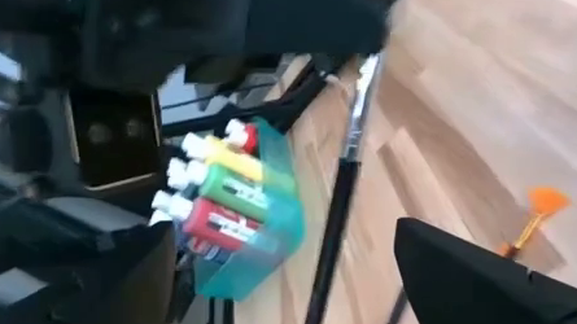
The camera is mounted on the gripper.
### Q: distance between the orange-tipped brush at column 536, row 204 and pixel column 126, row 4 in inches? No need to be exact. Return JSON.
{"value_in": 13}

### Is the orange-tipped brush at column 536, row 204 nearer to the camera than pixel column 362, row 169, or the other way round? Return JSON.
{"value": "orange-tipped brush at column 536, row 204"}

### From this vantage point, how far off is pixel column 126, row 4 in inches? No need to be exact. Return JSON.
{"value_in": 4}

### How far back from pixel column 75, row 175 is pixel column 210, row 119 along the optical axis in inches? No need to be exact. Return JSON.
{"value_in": 22}

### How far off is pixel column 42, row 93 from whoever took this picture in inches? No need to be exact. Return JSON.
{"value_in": 6}

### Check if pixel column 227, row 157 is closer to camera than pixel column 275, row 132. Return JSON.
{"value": true}

